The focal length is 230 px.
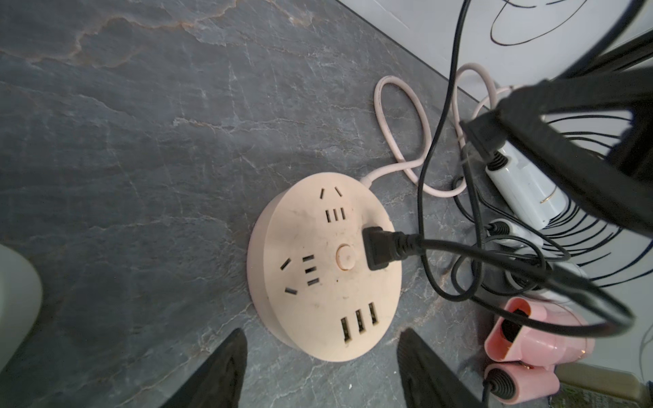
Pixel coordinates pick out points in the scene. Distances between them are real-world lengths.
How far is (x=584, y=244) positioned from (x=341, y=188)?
0.559 metres

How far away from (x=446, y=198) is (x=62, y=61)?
0.342 metres

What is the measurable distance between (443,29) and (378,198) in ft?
0.979

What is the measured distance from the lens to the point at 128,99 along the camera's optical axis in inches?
4.87

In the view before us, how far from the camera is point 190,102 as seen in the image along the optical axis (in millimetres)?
142

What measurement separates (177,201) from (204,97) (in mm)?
66

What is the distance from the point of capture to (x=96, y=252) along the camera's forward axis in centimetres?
10.4

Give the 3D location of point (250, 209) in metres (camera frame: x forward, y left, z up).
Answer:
(0.148, 0.047, -0.002)

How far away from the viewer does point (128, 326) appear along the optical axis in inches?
4.11

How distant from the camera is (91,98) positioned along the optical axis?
115 millimetres

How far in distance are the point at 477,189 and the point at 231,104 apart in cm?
34.8

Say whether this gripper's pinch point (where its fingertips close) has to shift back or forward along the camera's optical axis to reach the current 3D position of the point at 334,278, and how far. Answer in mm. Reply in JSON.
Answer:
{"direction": "forward", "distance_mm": 43}

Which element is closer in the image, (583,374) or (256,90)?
(256,90)

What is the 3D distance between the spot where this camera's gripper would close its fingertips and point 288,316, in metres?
0.029

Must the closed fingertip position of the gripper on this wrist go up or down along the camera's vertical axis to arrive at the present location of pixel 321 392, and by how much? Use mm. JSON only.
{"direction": "down", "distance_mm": 62}

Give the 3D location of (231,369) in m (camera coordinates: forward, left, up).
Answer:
(0.078, 0.031, -0.052)

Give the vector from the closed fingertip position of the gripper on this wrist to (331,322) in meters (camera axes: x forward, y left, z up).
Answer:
(0.035, -0.004, -0.011)

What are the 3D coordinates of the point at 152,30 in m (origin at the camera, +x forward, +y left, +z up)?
(0.139, 0.104, 0.100)

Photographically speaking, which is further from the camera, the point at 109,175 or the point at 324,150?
the point at 324,150

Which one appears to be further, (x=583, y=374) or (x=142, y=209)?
(x=583, y=374)

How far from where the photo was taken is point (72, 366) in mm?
93

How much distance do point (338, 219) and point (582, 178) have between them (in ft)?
0.387

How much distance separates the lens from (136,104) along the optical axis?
0.411 ft

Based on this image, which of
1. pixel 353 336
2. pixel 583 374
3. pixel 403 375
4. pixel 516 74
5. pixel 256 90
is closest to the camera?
pixel 403 375

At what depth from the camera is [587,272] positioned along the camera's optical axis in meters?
0.426

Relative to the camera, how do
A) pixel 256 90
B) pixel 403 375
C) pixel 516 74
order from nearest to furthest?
pixel 403 375 → pixel 256 90 → pixel 516 74

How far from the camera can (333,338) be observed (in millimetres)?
129
